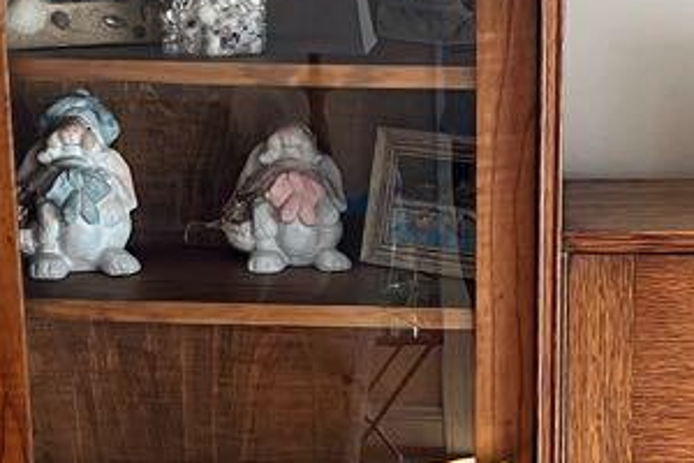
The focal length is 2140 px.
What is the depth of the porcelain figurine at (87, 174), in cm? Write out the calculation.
Edge pixels: (76, 91), (83, 276)
Actual span ≈ 16.0 cm
Span in pixels = √((83 - 76)² + (276 - 91)²) = 185 px
Depth = focal length × actual span / span in pixels = 2140 × 16.0 / 185 = 185.1 cm
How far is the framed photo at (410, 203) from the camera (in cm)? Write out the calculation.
Edge pixels: (417, 129), (417, 277)
Actual span ≈ 12.5 cm
Span in pixels = 277 - 129 = 148 px
Depth = focal length × actual span / span in pixels = 2140 × 12.5 / 148 = 180.7 cm
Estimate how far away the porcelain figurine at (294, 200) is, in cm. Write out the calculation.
Edge pixels: (285, 125), (285, 273)
Actual span ≈ 12.9 cm
Span in pixels = 273 - 125 = 148 px
Depth = focal length × actual span / span in pixels = 2140 × 12.9 / 148 = 186.5 cm
